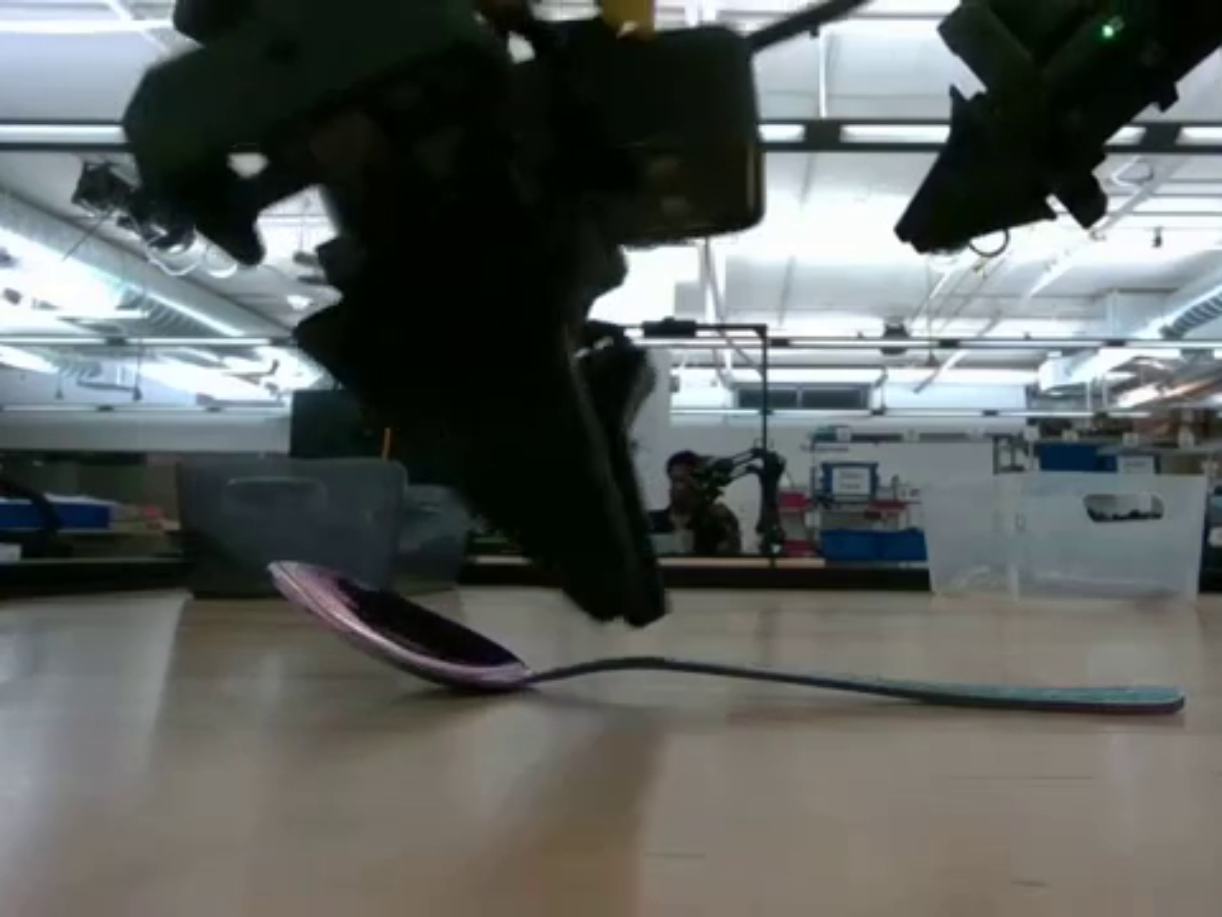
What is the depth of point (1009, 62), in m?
0.355
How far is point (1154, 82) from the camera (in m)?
0.400
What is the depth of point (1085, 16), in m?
0.406
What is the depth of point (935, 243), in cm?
47.8
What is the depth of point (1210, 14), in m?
0.382
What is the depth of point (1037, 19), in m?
0.413
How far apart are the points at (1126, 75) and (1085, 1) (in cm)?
4.4
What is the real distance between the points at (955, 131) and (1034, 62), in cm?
7.9
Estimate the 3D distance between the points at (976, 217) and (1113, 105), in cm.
8.7
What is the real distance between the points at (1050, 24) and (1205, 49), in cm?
7.3
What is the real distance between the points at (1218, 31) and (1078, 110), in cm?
6.8
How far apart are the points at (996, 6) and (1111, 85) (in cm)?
7.9
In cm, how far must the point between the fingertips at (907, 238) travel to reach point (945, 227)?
2.3
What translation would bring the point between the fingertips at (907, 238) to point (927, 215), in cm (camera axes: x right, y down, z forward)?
0.5, -0.5, -2.7
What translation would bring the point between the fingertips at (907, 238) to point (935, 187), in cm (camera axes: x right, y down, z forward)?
0.8, -1.9, -3.2
